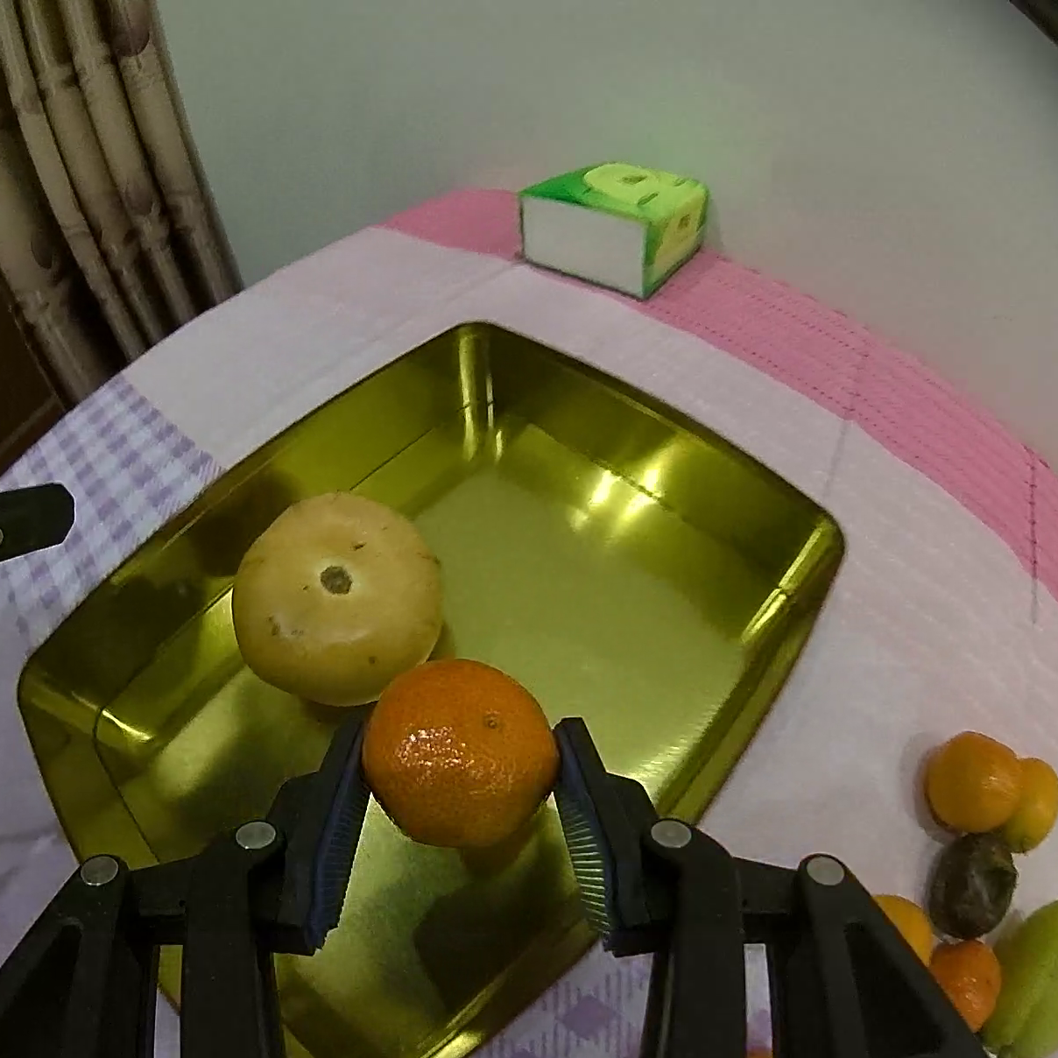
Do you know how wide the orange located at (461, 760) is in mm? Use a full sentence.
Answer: The estimated width of the orange located at (461, 760) is 37 mm.
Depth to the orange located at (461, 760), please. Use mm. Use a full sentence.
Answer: Along the camera's viewing axis, the orange located at (461, 760) is 95 mm out.
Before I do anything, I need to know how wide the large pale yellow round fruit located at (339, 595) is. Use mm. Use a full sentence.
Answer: The breadth of the large pale yellow round fruit located at (339, 595) is about 62 mm.
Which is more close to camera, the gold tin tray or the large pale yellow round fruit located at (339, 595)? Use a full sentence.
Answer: Between the large pale yellow round fruit located at (339, 595) and the gold tin tray, the nearer to the camera turns out to be the large pale yellow round fruit.
